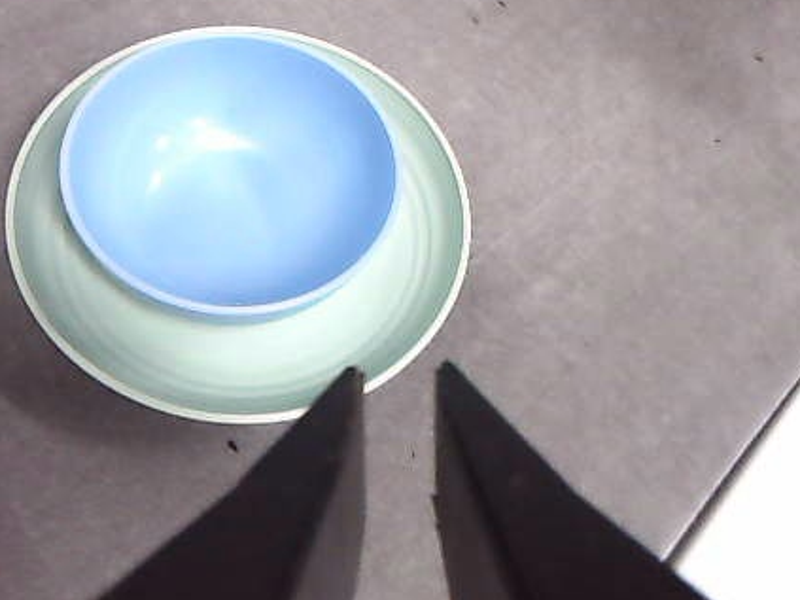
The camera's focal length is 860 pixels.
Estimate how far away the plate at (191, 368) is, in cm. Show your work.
Real size: about 19.7 cm
Edge pixels: (6, 225), (469, 225)
Size in pixels = 469 - 6 = 463 px
Distance from the camera = focal length * real size / size in pixels = 860 * 19.7 / 463 = 36.6 cm
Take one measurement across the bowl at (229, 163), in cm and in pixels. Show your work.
Real size: about 13.9 cm
Edge pixels: (59, 168), (395, 183)
Size in pixels = sqrt((395 - 59)^2 + (183 - 168)^2) = 336 px
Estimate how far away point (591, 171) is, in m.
0.46
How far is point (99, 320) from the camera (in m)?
0.35
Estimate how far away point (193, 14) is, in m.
0.46
